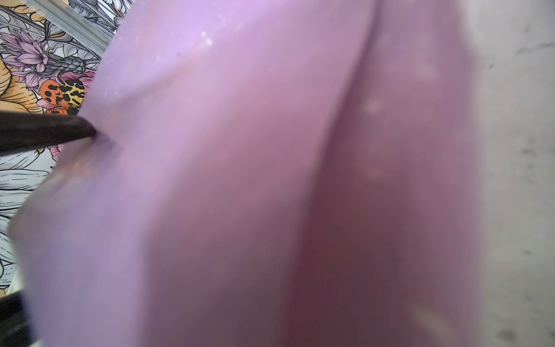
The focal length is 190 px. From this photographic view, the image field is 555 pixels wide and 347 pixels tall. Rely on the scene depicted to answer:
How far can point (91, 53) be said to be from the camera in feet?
1.749

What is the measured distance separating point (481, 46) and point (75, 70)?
0.771 m

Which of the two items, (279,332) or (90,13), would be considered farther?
(90,13)

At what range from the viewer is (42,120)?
62 millimetres

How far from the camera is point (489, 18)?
7.7 cm

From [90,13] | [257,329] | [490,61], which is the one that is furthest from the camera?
[90,13]

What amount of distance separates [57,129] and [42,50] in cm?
67.8

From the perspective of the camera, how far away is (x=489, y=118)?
0.070m

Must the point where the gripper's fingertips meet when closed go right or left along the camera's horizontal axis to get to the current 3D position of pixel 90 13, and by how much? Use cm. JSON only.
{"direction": "left", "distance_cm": 44.9}

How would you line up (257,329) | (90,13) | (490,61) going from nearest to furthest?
(257,329) → (490,61) → (90,13)

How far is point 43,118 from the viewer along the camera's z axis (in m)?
0.062

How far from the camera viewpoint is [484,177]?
2.69 inches

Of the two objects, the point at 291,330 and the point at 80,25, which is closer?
the point at 291,330

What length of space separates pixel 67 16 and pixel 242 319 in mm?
779

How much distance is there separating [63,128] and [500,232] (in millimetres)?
152

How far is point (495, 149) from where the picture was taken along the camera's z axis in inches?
2.68

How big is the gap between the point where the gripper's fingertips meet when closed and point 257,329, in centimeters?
4.3

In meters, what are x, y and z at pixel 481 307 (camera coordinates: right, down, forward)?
(0.068, 0.038, 0.063)

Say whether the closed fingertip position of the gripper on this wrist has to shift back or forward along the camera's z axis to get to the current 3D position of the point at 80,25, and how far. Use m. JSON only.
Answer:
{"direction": "forward", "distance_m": 0.404}

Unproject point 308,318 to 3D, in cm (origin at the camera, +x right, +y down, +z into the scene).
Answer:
(1.1, 3.9, 6.0)

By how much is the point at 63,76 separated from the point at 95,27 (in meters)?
0.148

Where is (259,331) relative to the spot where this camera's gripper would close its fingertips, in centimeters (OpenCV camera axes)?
(-0.3, -1.2, -4.1)

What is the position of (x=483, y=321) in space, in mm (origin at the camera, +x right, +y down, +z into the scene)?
(68, 41, 62)

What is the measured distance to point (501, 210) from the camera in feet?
0.214

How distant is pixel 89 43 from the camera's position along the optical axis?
1.715 ft
